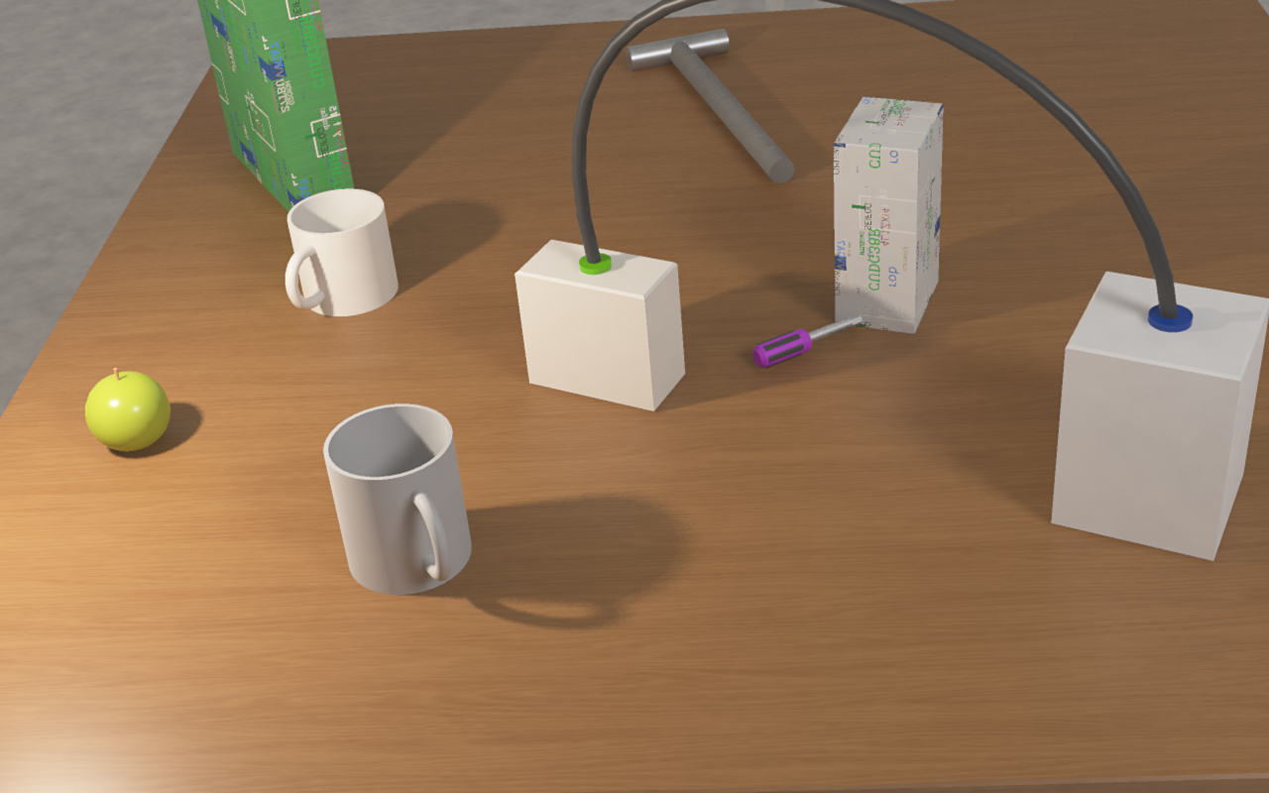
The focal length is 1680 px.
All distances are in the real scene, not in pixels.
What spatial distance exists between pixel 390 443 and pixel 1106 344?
482 millimetres

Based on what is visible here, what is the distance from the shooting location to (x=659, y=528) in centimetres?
116.7

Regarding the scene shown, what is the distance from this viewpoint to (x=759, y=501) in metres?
1.184

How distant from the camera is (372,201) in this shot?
1452 millimetres

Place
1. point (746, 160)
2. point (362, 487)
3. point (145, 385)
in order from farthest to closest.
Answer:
point (746, 160)
point (145, 385)
point (362, 487)

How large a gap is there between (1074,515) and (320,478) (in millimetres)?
542

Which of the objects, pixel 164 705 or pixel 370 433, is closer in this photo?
pixel 164 705

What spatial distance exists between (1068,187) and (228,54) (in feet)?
2.612

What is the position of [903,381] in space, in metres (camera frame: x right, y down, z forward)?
(0.207, -0.012, 1.293)

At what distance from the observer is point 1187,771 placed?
37.40 inches

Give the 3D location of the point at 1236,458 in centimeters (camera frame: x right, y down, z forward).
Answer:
(39.2, 4.0, 109.3)

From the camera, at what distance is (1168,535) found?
1.098 meters

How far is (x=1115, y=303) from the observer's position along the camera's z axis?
42.96 inches

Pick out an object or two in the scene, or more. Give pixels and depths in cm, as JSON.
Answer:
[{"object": "hammer", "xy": [714, 92], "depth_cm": 170.2}]

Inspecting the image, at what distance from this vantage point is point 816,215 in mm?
1522

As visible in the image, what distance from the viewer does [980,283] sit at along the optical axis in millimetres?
1403

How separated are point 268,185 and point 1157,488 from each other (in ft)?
3.053

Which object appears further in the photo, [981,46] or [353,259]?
[353,259]
